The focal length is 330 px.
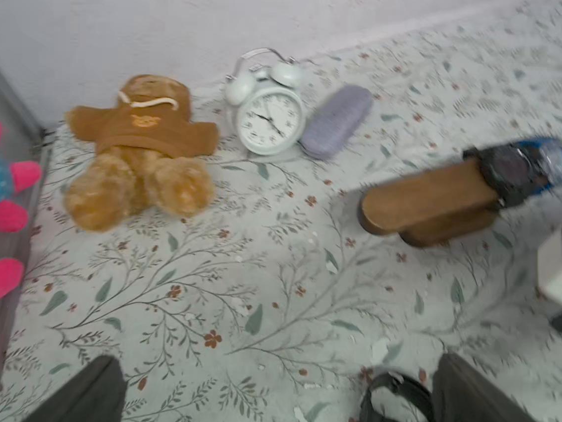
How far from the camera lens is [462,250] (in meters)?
0.393

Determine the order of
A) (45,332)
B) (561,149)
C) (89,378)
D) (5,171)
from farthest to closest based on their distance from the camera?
(5,171) → (45,332) → (561,149) → (89,378)

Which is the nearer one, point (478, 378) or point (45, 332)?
point (478, 378)

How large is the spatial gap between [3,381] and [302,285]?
0.332m

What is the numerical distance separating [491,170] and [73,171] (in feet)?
1.890

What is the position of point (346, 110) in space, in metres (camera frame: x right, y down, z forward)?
(0.096, -0.141, 0.483)

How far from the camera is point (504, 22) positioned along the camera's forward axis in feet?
2.084

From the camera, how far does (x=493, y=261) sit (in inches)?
15.05

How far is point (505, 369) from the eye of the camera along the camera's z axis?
1.073ft

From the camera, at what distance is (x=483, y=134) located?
483 mm

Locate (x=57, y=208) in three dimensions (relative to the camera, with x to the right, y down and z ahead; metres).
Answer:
(-0.325, -0.006, 0.494)

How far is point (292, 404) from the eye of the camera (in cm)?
33.3

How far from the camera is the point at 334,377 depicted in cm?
34.1

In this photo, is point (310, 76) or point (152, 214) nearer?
point (152, 214)

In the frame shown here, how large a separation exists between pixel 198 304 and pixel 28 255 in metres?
0.252

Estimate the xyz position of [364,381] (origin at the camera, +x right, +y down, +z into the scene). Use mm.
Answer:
(81, 153, 336)

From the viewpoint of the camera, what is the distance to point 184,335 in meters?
0.379

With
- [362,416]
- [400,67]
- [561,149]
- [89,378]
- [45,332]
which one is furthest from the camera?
[400,67]

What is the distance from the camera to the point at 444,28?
642mm

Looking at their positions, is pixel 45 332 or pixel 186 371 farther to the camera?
pixel 45 332

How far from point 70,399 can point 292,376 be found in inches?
11.88

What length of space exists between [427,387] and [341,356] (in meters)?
0.083

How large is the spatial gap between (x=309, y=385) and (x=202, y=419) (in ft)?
0.345
